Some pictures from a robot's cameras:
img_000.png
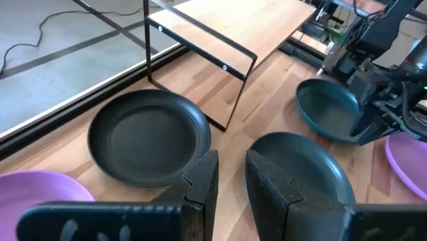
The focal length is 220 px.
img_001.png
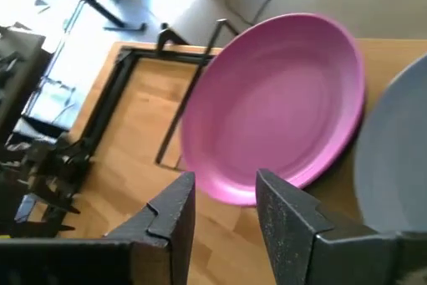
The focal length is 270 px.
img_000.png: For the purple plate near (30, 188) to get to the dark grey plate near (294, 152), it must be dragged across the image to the right.
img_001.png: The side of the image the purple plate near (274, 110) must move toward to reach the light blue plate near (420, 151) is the right.
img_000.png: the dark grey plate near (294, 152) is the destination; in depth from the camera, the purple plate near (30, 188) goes farther
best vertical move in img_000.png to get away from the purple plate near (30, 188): up
